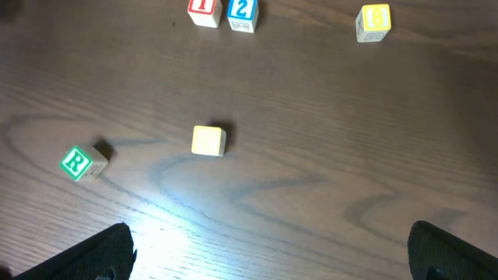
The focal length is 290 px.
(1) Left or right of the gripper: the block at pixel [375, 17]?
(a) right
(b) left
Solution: (a)
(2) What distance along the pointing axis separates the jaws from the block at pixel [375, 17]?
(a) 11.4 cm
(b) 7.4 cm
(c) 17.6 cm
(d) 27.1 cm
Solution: (d)
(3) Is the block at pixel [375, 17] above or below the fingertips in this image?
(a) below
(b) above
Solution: (b)
